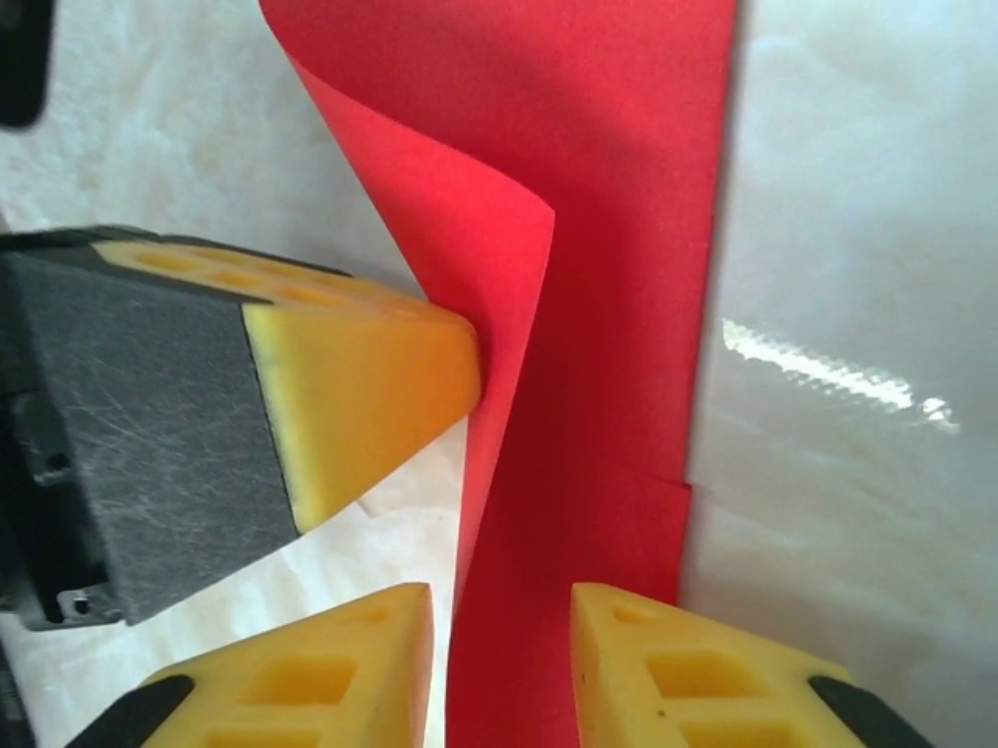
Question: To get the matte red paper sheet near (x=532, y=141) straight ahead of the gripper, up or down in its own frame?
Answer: up

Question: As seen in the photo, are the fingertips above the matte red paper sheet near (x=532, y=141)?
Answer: no

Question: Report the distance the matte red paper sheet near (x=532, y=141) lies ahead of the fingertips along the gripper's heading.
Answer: 4.9 centimetres

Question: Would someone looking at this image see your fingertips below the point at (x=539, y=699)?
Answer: no

